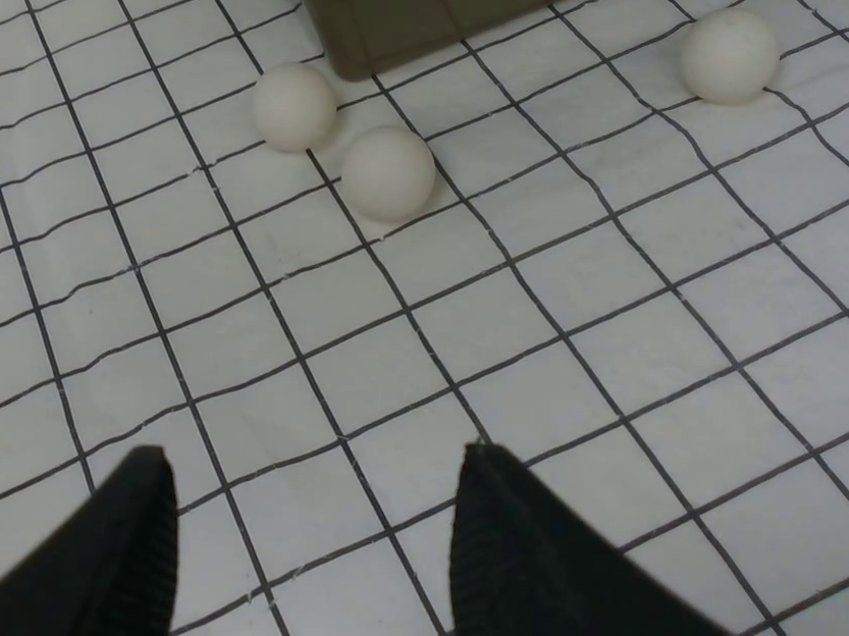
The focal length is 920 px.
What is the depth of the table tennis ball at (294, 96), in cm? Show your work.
Actual size ≈ 4.0 cm
Opposite edges: (294, 62), (294, 151)
Size in the image = 151 − 62 = 89 px
Distance from the camera = focal length × actual size ÷ size in the image = 920 × 4.0 ÷ 89 = 41.3 cm
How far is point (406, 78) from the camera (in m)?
0.45
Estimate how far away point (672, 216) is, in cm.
38.6
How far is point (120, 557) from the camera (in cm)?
8.8
